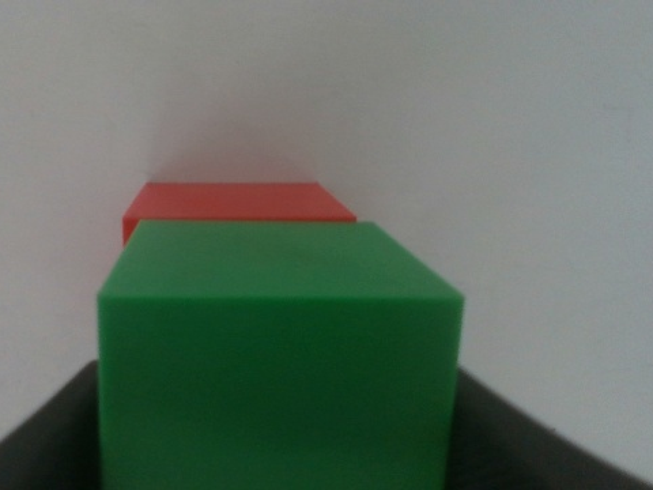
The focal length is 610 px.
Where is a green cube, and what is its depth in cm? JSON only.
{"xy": [280, 325], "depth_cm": 8.7}
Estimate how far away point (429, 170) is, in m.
0.176
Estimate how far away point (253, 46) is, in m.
0.166
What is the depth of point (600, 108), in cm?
17.5
